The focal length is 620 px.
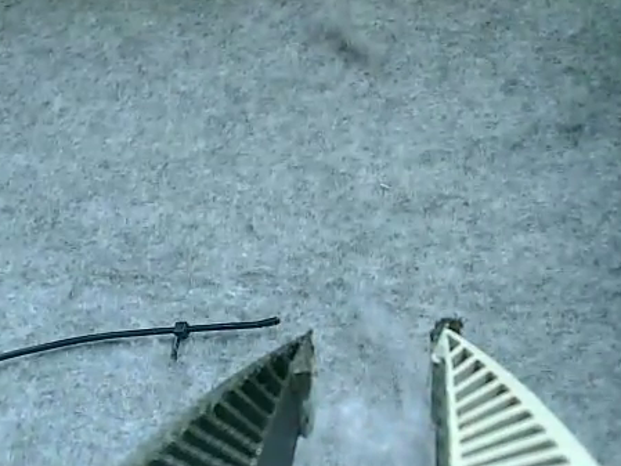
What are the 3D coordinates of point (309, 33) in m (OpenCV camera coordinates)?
(0.000, -0.083, 0.266)

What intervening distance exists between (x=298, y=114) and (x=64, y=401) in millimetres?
135

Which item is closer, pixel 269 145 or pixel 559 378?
pixel 559 378

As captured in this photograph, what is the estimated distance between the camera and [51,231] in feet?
0.807

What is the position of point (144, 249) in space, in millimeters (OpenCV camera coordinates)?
(-62, 6, 235)

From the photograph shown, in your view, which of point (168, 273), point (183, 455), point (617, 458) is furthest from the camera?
point (168, 273)

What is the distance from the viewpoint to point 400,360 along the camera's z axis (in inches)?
7.80

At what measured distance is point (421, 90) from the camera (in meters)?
0.243

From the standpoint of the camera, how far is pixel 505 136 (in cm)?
22.7

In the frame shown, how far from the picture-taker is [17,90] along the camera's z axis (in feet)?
0.926

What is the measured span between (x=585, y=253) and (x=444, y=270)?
0.046 meters

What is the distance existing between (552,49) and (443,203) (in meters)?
0.078

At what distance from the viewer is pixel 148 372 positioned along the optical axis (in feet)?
0.698

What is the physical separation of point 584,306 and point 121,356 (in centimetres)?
15.5

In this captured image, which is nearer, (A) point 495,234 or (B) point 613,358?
(B) point 613,358

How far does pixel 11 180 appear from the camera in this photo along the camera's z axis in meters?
0.261

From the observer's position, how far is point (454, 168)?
22.5 centimetres

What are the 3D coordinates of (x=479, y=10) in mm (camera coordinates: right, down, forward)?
(68, -89, 255)

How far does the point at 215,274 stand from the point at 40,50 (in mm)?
146

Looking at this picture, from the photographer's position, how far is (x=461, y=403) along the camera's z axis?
0.105 meters

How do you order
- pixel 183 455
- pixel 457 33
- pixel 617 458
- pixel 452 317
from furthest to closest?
pixel 457 33 > pixel 452 317 > pixel 617 458 > pixel 183 455

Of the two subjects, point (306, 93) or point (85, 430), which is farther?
point (306, 93)

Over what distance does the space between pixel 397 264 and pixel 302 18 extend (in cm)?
12.1
